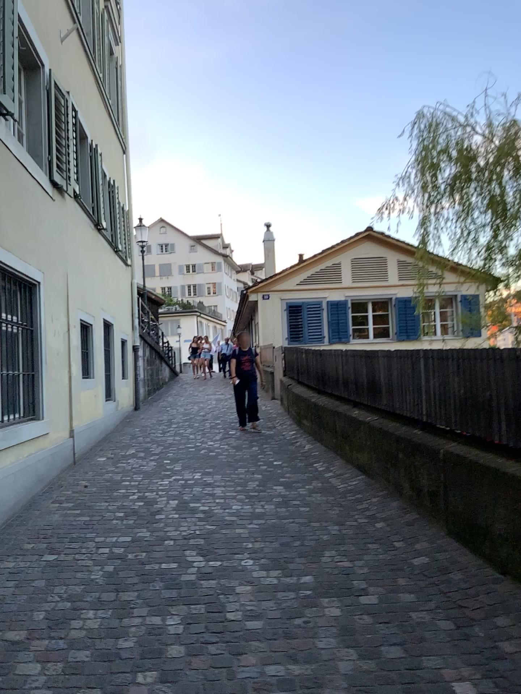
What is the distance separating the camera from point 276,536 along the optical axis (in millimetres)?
4152

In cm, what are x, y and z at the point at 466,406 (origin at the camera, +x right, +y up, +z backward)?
(139, -45, -387)

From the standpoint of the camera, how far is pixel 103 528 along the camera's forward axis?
4270 millimetres

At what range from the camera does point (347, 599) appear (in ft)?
10.3

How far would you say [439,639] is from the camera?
2.72m

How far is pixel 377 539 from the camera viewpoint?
407 centimetres

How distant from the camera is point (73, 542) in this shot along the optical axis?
13.1ft

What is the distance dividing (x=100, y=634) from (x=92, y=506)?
82.8 inches

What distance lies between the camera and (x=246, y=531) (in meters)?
4.27

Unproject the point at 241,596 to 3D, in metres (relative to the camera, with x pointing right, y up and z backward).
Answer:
(-0.10, -1.42, -3.18)

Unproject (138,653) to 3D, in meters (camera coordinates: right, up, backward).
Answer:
(-0.55, -1.43, -2.63)

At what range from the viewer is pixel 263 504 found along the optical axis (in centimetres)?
497

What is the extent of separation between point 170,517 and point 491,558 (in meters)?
2.37

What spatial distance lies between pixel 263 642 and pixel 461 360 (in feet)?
7.32

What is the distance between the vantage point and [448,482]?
13.2 feet
